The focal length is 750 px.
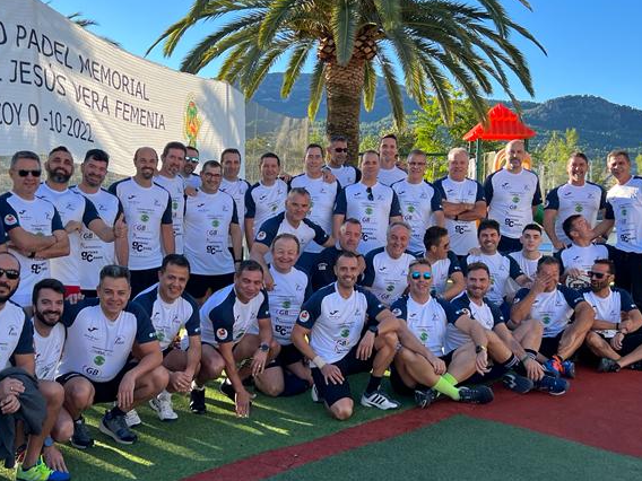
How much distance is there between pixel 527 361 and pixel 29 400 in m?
3.98

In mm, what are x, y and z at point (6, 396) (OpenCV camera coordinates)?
(-1703, 846, 3951)

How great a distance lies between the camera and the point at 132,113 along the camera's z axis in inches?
297

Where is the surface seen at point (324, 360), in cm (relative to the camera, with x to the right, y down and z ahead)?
(3, 93, 571)

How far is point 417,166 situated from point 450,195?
0.50 meters

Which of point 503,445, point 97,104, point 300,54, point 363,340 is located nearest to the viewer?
point 503,445

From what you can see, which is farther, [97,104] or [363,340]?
[97,104]

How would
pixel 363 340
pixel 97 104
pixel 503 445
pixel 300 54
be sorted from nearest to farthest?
pixel 503 445, pixel 363 340, pixel 97 104, pixel 300 54

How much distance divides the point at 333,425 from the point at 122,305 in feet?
5.62

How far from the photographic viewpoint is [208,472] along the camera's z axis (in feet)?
14.1

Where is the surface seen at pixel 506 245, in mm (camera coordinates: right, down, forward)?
(1844, 54, 7490)

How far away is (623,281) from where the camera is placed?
7.77 metres

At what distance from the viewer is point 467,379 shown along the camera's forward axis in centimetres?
612

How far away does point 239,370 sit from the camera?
6088 mm

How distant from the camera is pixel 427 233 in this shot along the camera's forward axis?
666 centimetres

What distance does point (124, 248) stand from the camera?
578cm

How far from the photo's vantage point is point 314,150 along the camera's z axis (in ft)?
22.9

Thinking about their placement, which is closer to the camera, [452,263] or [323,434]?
[323,434]

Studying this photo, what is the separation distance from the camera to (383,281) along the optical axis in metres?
6.53

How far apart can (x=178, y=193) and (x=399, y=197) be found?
83.8 inches

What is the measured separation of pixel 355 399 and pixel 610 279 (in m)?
2.81

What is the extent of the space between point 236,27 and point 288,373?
822 centimetres
